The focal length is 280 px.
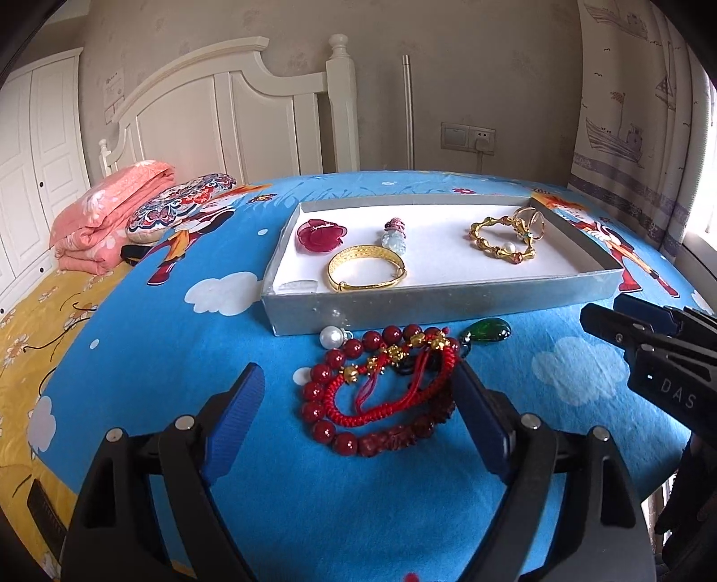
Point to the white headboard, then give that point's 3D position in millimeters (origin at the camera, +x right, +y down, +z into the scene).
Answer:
(251,112), at (-366, -629, 753)

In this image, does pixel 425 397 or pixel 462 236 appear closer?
pixel 425 397

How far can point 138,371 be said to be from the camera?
14.5 cm

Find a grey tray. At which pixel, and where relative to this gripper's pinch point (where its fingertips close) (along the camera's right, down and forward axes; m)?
(439, 300), offset (0.049, -0.031, 0.027)

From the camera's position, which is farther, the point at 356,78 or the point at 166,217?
the point at 356,78

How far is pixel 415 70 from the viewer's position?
0.62 m

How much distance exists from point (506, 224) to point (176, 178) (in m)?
1.27

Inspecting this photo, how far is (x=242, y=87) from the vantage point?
695 mm

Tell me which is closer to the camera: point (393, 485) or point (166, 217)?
point (393, 485)

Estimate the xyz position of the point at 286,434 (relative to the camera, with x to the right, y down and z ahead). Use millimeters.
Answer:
(-34, 67, 118)

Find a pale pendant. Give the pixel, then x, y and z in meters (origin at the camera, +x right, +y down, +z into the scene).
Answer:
[395,237], at (0.033, -0.050, 0.241)

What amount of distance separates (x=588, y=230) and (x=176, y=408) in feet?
1.64

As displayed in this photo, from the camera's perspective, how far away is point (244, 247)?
11.10 inches

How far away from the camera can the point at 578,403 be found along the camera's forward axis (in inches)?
4.32

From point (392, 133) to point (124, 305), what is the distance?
83.5 centimetres

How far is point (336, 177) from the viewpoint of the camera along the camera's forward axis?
47.1 centimetres

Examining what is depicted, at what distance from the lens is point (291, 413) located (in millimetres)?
127

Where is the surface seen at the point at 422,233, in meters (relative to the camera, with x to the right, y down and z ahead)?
(0.064, -0.061, 0.266)

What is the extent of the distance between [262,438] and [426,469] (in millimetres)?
78

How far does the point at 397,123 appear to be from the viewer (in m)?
0.74

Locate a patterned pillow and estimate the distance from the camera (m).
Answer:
(179, 206), 0.568 m

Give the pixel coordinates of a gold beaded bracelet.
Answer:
(502,244)

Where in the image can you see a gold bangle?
[368, 269]
